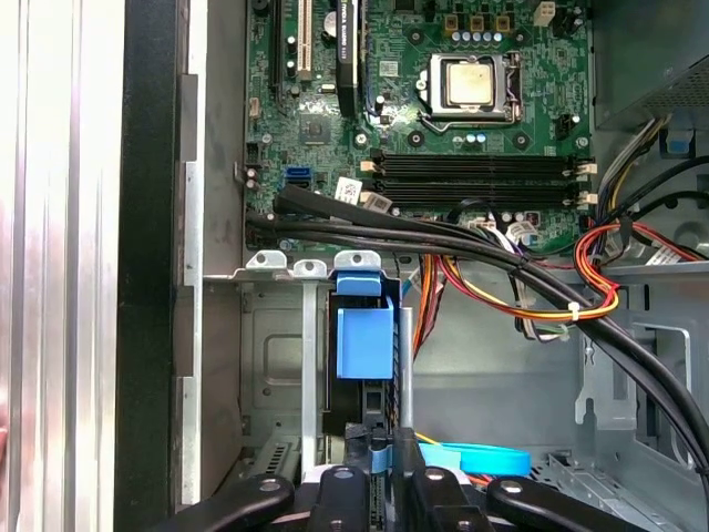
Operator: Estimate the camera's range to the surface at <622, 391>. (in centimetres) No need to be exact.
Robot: 26cm.
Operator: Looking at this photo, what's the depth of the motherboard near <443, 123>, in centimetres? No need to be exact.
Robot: 31cm.
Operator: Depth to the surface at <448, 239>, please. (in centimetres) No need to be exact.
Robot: 24cm.
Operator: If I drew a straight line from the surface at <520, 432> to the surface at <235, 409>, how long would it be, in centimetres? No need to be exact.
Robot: 20cm.
